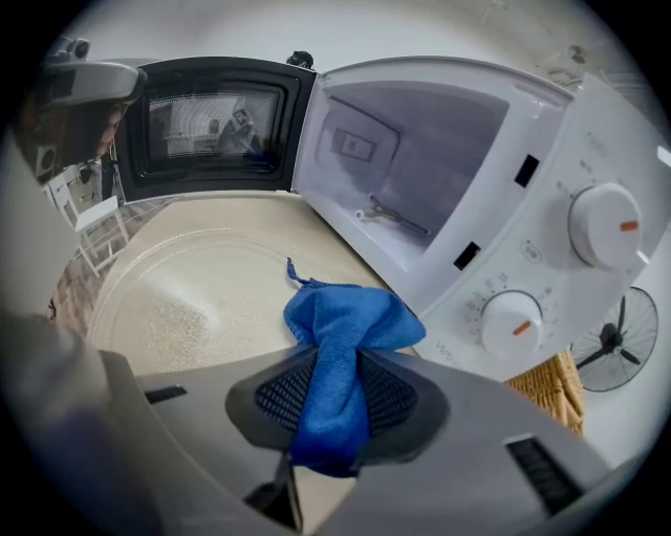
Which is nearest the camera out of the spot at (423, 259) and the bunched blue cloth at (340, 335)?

the bunched blue cloth at (340, 335)

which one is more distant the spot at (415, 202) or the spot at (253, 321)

the spot at (415, 202)

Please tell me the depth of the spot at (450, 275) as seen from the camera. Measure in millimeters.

125 mm

